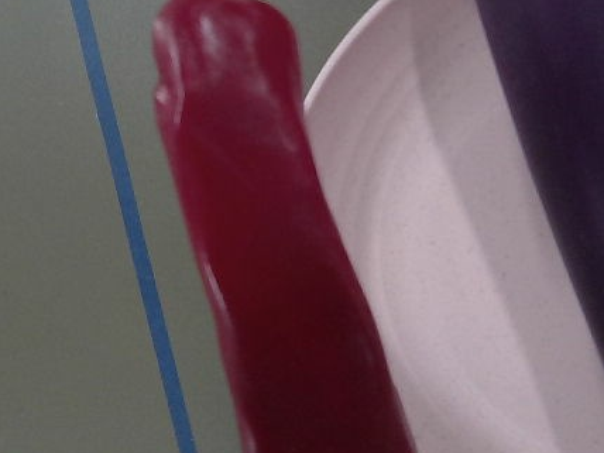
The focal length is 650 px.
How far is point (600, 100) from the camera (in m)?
0.134
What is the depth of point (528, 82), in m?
0.143
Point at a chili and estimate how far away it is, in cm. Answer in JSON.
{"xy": [277, 311], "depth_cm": 14.1}
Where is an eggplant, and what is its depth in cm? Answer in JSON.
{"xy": [587, 100], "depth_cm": 13.5}
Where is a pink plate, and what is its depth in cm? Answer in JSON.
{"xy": [477, 282], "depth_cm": 20.5}
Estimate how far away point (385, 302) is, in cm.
22.1
